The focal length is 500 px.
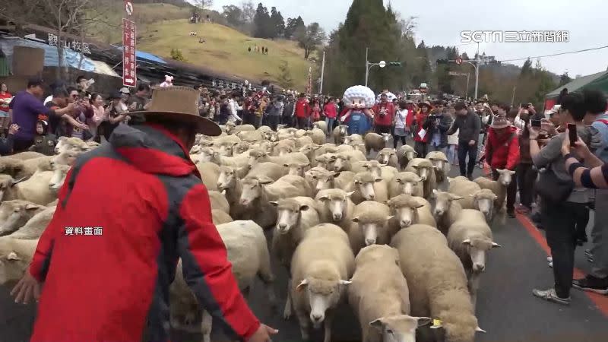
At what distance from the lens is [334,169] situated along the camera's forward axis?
7742 millimetres

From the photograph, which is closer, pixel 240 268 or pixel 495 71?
pixel 240 268

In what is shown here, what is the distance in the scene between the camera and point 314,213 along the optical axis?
208 inches

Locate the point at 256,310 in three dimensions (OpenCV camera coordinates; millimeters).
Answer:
(-409, 1200, 4332)

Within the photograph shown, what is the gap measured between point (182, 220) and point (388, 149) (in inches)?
312

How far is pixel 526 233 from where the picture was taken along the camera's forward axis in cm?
694

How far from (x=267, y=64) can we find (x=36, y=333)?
252 feet

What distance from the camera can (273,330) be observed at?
1.88m

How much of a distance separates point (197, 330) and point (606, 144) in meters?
3.82

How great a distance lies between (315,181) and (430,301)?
10.7ft

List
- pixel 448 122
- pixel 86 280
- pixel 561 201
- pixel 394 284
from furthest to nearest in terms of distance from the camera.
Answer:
pixel 448 122 → pixel 561 201 → pixel 394 284 → pixel 86 280

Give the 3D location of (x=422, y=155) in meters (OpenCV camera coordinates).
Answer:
(2.51, -0.33, 10.64)

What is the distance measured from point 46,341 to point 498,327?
3.61 metres

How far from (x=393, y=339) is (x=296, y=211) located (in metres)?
1.91

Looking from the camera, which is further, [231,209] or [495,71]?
[495,71]

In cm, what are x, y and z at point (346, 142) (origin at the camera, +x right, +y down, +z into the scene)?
(96, -63, 1122)

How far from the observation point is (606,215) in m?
4.66

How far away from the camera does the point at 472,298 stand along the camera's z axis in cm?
439

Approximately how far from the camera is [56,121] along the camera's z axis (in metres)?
7.89

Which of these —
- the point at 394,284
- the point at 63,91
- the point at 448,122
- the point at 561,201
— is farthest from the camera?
the point at 448,122

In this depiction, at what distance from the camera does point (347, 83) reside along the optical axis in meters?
58.6

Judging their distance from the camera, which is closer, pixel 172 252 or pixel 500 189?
pixel 172 252

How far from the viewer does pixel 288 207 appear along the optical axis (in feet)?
15.3
